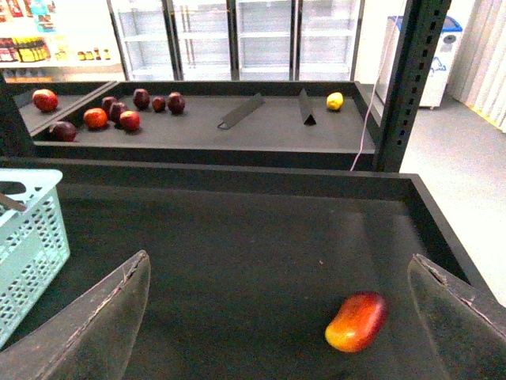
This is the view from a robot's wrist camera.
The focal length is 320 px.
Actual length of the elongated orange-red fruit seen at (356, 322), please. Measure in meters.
0.111 meters.
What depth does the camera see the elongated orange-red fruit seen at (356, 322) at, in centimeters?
45.9 centimeters.
